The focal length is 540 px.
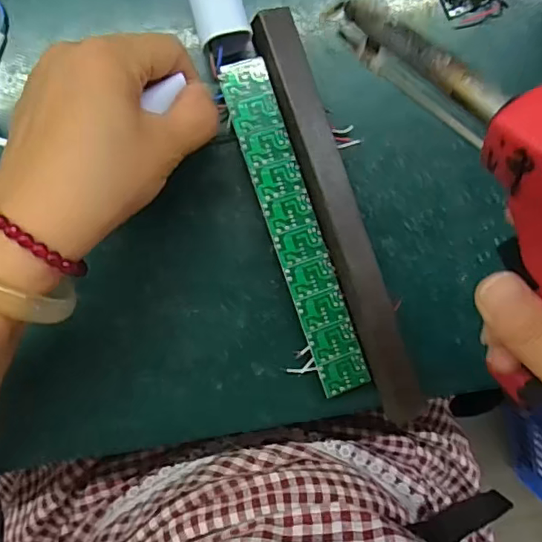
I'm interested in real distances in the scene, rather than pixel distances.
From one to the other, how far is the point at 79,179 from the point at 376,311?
6.79 inches

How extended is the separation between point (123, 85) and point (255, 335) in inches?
6.13

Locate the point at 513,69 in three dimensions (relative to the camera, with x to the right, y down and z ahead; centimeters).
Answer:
(14.1, -11.7, 31.3)

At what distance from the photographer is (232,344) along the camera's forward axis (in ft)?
1.035

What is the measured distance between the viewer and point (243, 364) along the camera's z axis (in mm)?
315

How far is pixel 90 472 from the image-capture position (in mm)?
414

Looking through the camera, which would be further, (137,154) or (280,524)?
(280,524)

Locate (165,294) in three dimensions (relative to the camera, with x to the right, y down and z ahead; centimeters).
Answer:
(-6.2, 1.4, 31.4)

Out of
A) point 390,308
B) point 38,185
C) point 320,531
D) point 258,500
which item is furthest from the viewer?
point 258,500

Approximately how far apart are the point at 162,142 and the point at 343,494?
245mm

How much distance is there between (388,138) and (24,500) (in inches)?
15.41

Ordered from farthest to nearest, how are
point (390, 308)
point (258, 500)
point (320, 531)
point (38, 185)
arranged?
point (258, 500)
point (390, 308)
point (320, 531)
point (38, 185)

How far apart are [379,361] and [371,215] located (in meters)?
0.085

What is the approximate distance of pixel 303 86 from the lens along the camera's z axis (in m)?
0.291

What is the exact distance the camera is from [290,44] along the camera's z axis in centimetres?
29.0

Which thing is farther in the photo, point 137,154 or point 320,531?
point 320,531

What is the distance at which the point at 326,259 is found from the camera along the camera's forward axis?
0.302m

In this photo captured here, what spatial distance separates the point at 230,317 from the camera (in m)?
0.315

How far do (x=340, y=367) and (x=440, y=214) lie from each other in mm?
107

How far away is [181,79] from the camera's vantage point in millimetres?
261

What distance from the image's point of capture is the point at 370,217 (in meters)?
0.316

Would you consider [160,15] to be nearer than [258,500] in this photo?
Yes

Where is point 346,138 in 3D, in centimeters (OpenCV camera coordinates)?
(4.4, -7.7, 31.3)
